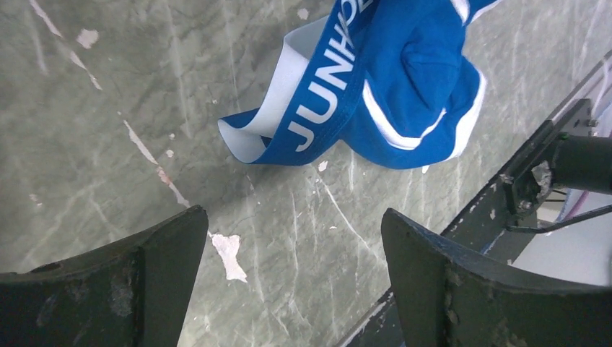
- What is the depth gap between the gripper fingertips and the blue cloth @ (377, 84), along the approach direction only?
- 2.9 in.
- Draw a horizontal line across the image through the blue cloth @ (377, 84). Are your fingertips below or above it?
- Below.
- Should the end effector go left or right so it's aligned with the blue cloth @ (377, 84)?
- Right.
